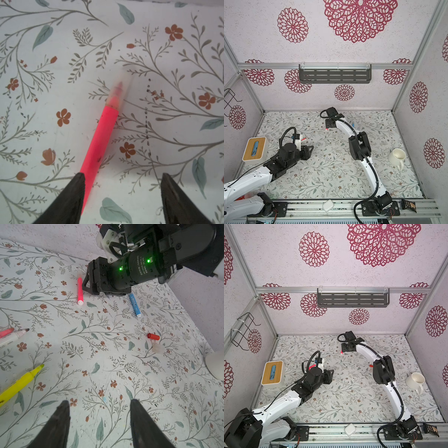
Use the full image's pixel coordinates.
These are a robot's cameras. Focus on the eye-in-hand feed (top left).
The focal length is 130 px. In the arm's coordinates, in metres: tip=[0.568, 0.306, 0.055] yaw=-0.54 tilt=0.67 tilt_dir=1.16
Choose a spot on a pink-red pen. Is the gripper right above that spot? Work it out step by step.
Pink-red pen: at (100, 139)
Where the gripper would land: (124, 170)
Gap right in the picture ≈ -0.022 m
Gap up in the picture ≈ 0.027 m
Picture right, in the arm's axes = (cos(yaw), sin(yaw)) = (cos(-0.54), sin(-0.54)) = (0.858, -0.514)
Picture up, in the arm's axes = (-sin(yaw), cos(yaw)) = (0.514, 0.858)
Move = gap right × picture right + gap up × picture up = -0.022 × (0.858, -0.514) + 0.027 × (0.514, 0.858) = (-0.005, 0.034) m
Goal = tip + move = (0.568, 0.306) + (-0.005, 0.034) = (0.563, 0.340) m
Length of the move = √((-0.005)² + 0.034²) = 0.034 m
Lined up (within 0.02 m)? 0.034 ≥ 0.02, so no
